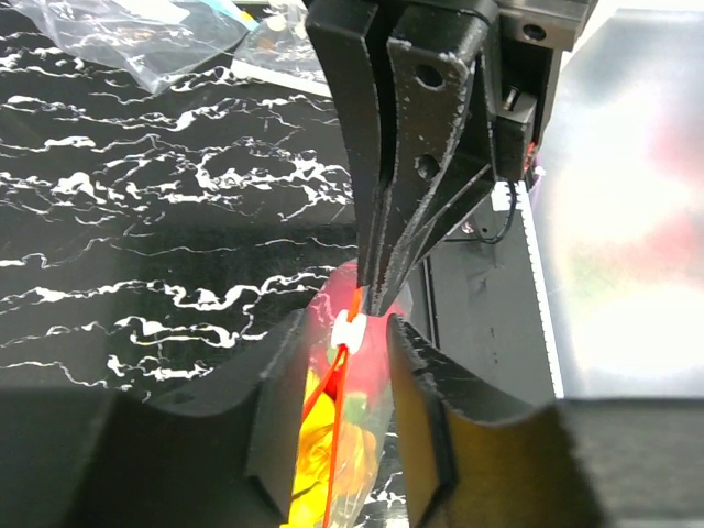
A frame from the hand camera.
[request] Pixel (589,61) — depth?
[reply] about 0.580 m
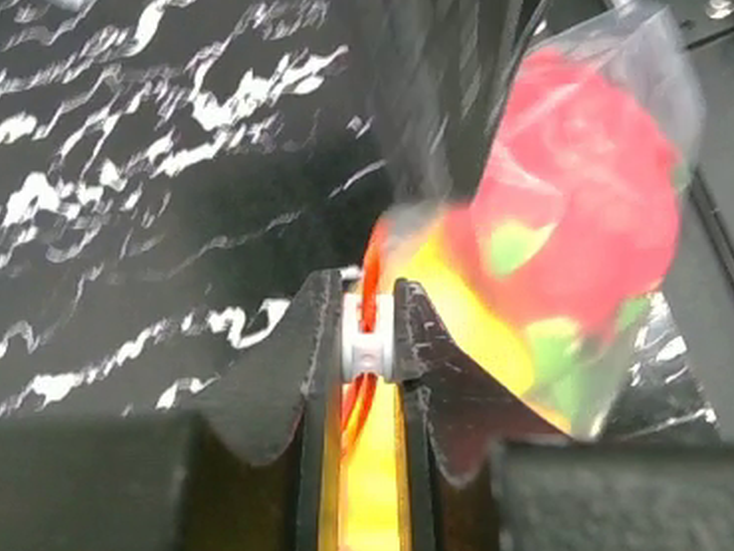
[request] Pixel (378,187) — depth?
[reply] about 0.446 m
